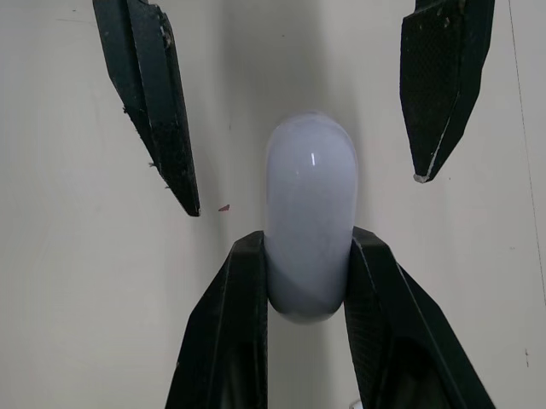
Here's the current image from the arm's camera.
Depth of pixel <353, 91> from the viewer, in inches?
8.3
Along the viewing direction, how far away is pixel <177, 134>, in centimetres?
8.6
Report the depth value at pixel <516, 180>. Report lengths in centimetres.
23.4
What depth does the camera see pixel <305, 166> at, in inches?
2.8
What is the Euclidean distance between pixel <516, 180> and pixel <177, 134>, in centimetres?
24.7
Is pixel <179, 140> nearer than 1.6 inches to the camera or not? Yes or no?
No.
